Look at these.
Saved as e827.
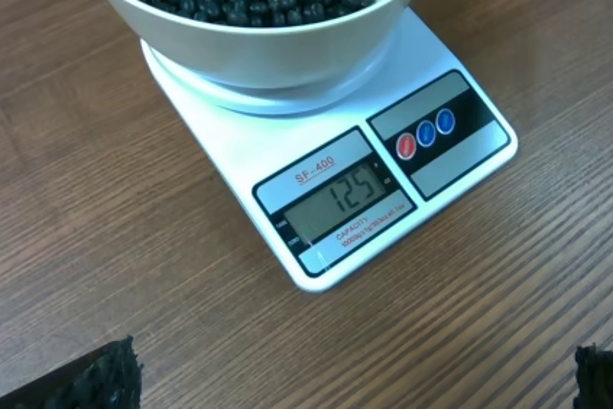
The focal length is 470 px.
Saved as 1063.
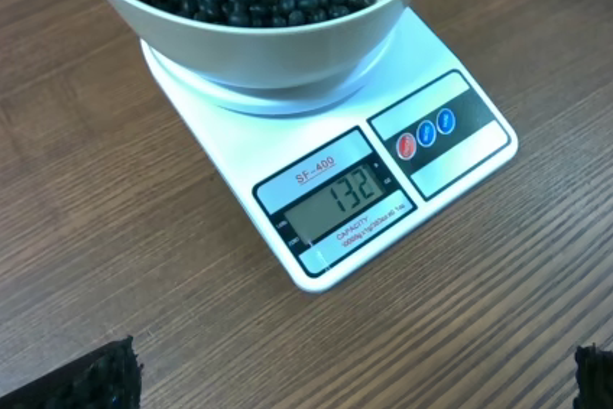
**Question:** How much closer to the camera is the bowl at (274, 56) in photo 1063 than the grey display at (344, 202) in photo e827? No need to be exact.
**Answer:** 56 mm

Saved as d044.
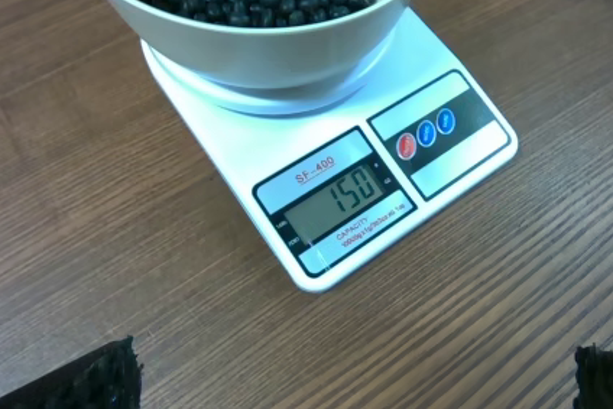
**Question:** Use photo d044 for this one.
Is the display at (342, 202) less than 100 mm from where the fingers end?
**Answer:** no

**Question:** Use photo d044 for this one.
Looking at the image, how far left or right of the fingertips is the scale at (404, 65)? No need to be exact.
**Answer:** 21 mm right

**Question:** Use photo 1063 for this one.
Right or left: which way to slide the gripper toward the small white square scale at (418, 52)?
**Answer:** right

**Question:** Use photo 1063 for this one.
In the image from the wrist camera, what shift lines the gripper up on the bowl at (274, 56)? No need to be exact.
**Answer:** 37 mm left and 43 mm up

